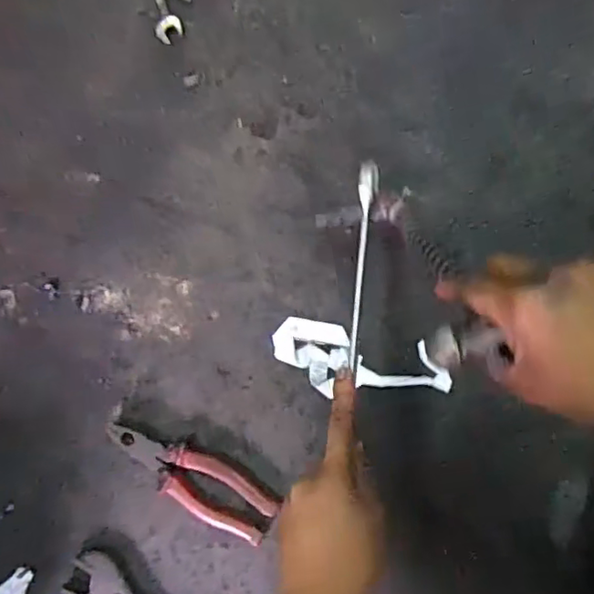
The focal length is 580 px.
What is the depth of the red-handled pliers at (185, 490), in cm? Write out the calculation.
Opposite edges: (107, 427), (268, 523)
Real size across the line of sight ≈ 19.2 cm
Size in the image = √((268 - 107)² + (523 - 427)²) = 187 px
Distance = focal length · real size / size in the image = 580 · 19.2 / 187 = 59.6 cm
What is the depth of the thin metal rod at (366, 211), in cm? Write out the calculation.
Opposite edges: (365, 161), (354, 380)
Real size across the line of sight ≈ 19.1 cm
Size in the image = √((365 - 354)² + (380 - 161)²) = 219 px
Distance = focal length · real size / size in the image = 580 · 19.1 / 219 = 50.6 cm
